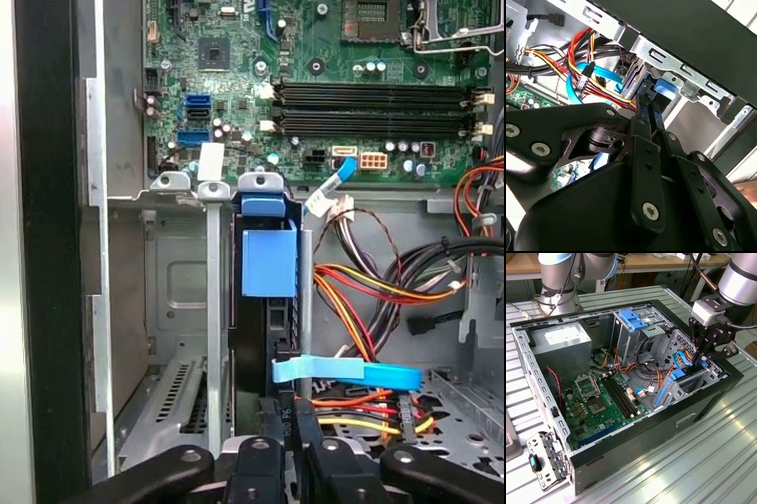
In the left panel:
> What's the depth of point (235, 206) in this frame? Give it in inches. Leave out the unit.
6.5
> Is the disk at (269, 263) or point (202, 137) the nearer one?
disk at (269, 263)
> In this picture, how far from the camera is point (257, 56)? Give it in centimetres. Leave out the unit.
29.1
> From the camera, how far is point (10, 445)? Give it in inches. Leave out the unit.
13.0
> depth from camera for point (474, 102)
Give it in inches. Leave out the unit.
11.0
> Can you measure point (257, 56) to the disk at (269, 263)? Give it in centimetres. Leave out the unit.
19.3
